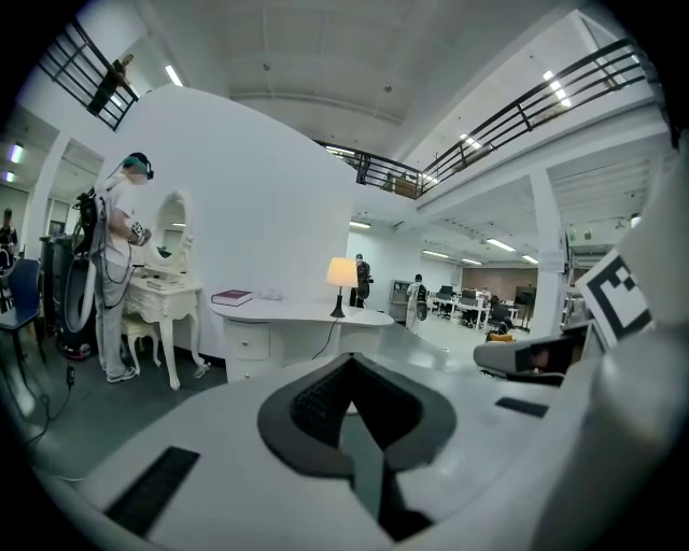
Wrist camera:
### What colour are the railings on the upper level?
The upper-level railings are black.

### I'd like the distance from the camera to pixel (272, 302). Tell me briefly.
Relative to the camera, pixel (272, 302) sits at a depth of 3.7 feet.

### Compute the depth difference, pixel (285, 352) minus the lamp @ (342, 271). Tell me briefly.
From the viewpoint, pixel (285, 352) is farther than the lamp @ (342, 271) by approximately 1.3 feet.

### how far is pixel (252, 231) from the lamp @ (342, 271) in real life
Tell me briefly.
The segment joining the lamp @ (342, 271) and pixel (252, 231) has a length of 3.0 feet.

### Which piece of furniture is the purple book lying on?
The white desk with drawers

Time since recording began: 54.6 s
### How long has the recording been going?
54.6 seconds

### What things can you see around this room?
I can see a lit table lamp, a book, a white desk, a vanity with a mirror, a stool, a blue chair, railings and several people.

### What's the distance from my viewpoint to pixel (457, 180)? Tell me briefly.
Pixel (457, 180) has a depth from the camera of 7.0 feet.

